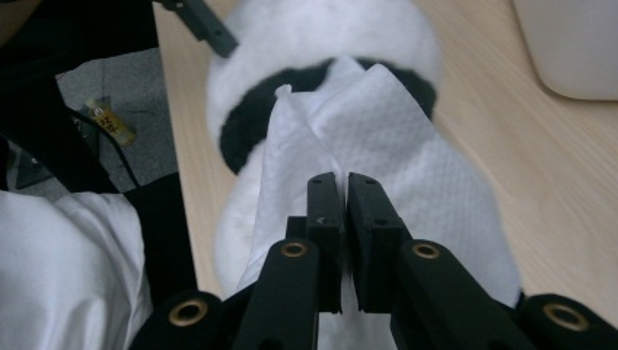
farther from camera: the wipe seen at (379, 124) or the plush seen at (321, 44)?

the plush

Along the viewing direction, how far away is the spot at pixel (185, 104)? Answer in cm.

31.6 centimetres

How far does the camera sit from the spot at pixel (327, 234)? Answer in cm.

7.3 centimetres

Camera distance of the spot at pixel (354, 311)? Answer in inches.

3.2 inches

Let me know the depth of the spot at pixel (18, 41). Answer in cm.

32.8 centimetres

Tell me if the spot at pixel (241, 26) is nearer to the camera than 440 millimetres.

yes

